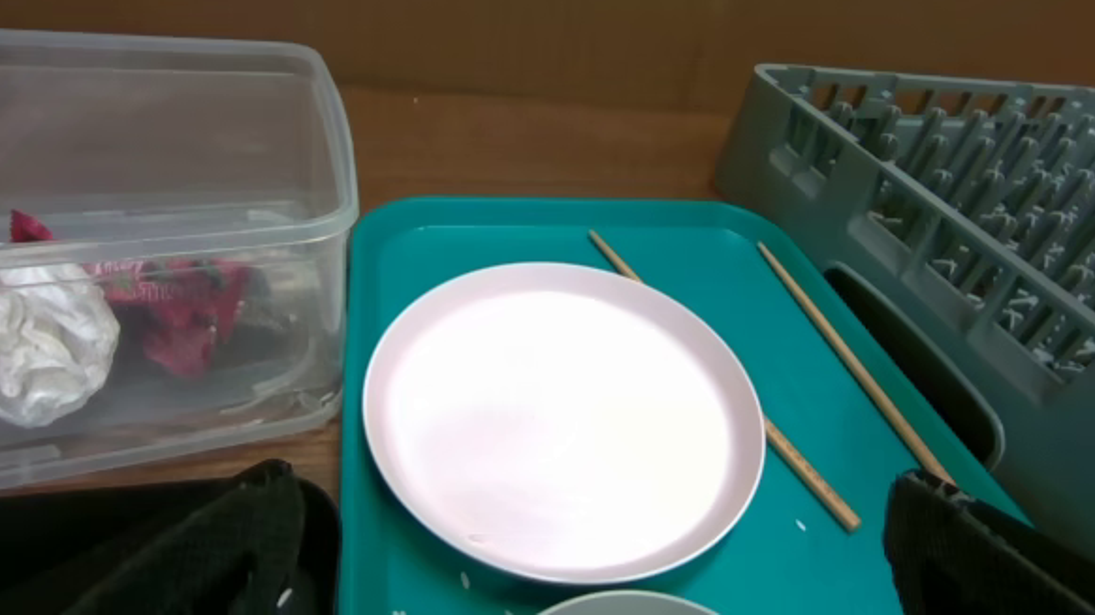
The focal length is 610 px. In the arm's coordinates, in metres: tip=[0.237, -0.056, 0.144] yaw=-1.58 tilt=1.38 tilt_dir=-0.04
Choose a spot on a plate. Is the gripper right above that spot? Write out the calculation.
Plate: at (567, 435)
Spot straight below the gripper: below the picture
Gap right in the picture ≈ 0.016 m
Gap up in the picture ≈ 0.128 m
Picture right, in the arm's axes = (cos(yaw), sin(yaw)) = (cos(-1.58), sin(-1.58)) = (-0.009, -1.000)
Picture up, in the arm's axes = (-sin(yaw), cos(yaw)) = (1.000, -0.009)
Move = gap right · picture right + gap up · picture up = 0.016 · (-0.009, -1.000) + 0.128 · (1.000, -0.009) = (0.128, -0.017) m
Goal = tip + move = (0.237, -0.056) + (0.128, -0.017) = (0.365, -0.073) m
Distance to move = √(0.128² + (-0.017)²) = 0.129 m
Lined up (within 0.02 m)? 0.129 ≥ 0.02, so no
